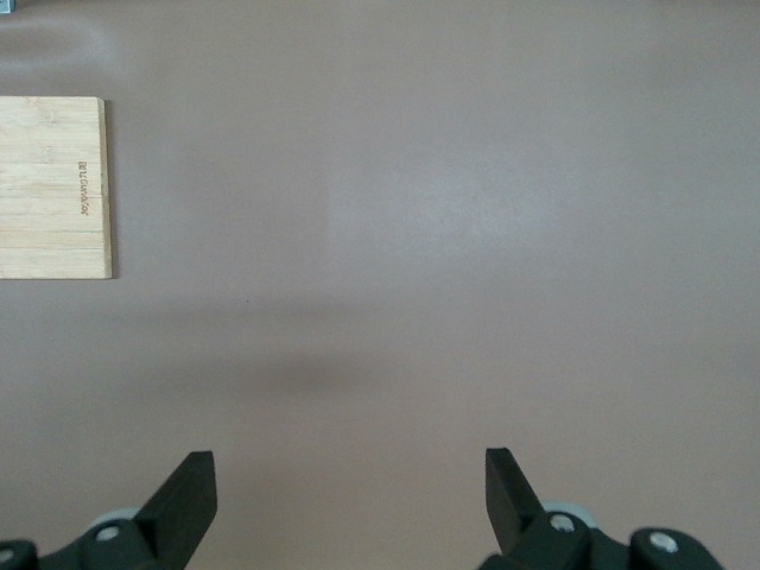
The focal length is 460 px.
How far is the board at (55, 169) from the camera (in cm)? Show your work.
Actual size ≈ 23.6 cm
Endpoints: (55, 97), (55, 278)
Size in pixels = 278 - 97 = 181 px
Depth = focal length · actual size / size in pixels = 460 · 23.6 / 181 = 60.0 cm
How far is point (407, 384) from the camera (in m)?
0.635
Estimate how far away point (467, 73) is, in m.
0.598
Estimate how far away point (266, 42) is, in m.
0.597
